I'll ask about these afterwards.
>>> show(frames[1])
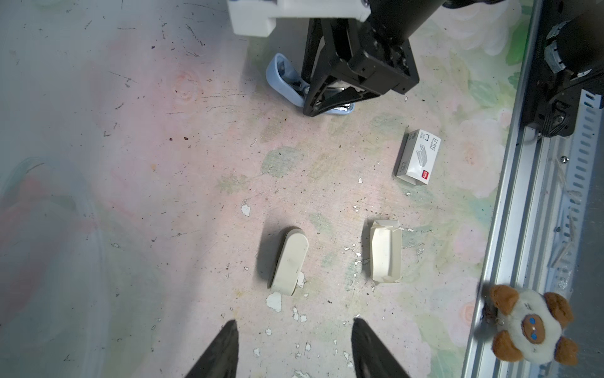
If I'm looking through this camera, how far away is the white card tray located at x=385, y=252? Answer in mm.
245

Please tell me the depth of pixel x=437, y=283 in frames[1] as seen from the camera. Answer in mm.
262

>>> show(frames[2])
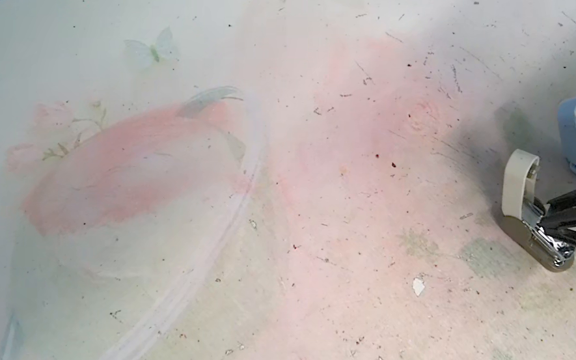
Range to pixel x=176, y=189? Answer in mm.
353

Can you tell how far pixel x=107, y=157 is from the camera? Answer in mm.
360

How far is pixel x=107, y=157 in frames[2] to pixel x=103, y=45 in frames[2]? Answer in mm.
98

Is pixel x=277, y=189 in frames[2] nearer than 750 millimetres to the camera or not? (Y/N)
Y

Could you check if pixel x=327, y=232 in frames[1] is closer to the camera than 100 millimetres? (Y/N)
N

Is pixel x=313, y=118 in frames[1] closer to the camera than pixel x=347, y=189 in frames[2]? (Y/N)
Y

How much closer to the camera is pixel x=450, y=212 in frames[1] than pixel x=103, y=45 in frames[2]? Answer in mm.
129

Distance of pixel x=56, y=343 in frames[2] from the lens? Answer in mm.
313

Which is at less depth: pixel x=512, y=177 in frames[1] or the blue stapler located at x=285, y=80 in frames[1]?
blue stapler located at x=285, y=80 in frames[1]

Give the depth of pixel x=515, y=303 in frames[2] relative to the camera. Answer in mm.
328

